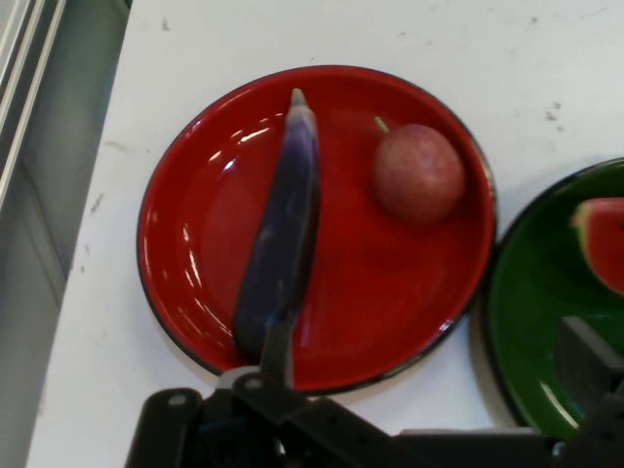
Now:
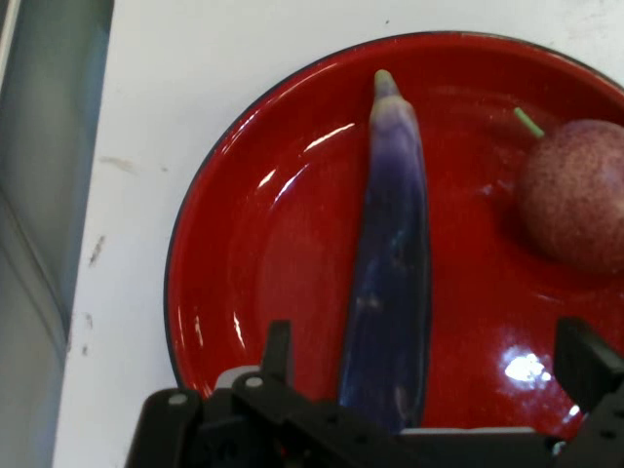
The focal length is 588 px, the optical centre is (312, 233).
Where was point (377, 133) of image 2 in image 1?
[287, 128]
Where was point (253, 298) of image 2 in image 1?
[199, 237]
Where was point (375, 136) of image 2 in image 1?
[286, 130]
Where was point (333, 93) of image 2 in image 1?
[264, 102]
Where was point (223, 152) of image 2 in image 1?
[186, 137]
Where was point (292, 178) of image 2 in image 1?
[233, 160]
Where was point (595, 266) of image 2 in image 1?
[410, 215]
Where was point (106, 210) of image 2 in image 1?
[104, 177]
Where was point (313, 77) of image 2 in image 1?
[250, 91]
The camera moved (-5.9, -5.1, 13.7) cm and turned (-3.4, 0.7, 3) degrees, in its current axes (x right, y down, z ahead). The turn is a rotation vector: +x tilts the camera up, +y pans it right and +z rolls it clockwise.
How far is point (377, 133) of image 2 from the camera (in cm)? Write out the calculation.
In image 1: (287, 128)
Lens distortion: small
Without the rotation = (287, 128) rotated by (3.4, -0.7, -3) degrees = (273, 93)
Disparity in x = 273 − 377 = -104 px
Pixels from centre = 273 − 312 = -39 px
Depth = (focal length × move right − pixels from centre × move ahead) ÷ disparity = (588 × (-5.9) − (-39) × 13.7) ÷ (-104) = (-3469.2 − (-534.3)) ÷ (-104) = -2934.9 ÷ (-104) = 28.2 cm
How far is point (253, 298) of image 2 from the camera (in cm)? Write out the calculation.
In image 1: (199, 237)
Lens distortion: small
Without the rotation = (199, 237) rotated by (3.4, -0.7, -3) degrees = (191, 208)
Disparity in y = 208 − 298 = -90 px
Pixels from centre = 208 − 233 = -25 px
Depth = (focal length × move down − pixels from centre × move ahead) ÷ disparity = (588 × (-5.1) − (-25) × 13.7) ÷ (-90) = (-2998.8 − (-342.5)) ÷ (-90) = -2656.3 ÷ (-90) = 29.5 cm
